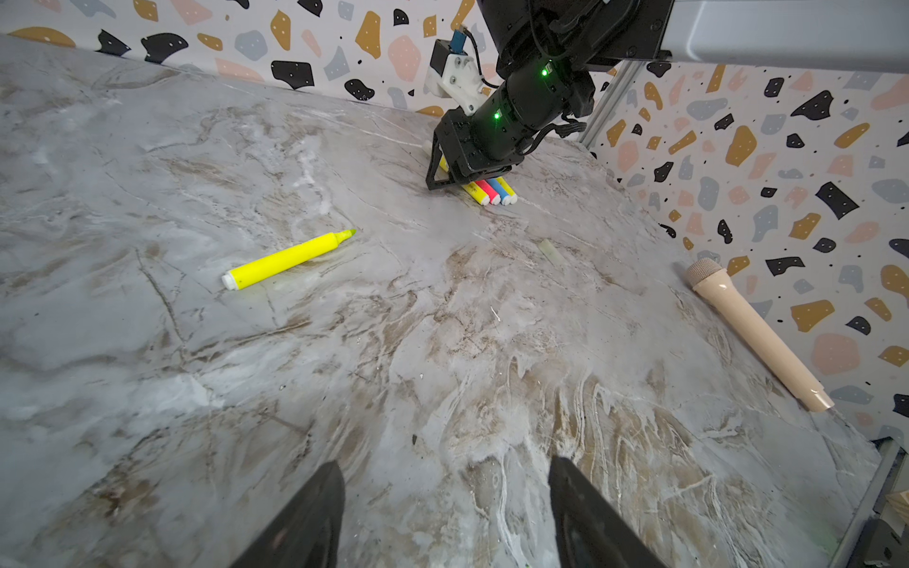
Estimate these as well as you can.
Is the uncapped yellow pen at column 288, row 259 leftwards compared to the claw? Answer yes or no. yes
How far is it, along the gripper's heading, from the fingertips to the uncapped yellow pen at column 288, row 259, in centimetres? 19.9
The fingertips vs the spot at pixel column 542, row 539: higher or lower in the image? higher
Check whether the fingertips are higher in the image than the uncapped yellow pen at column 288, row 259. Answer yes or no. no
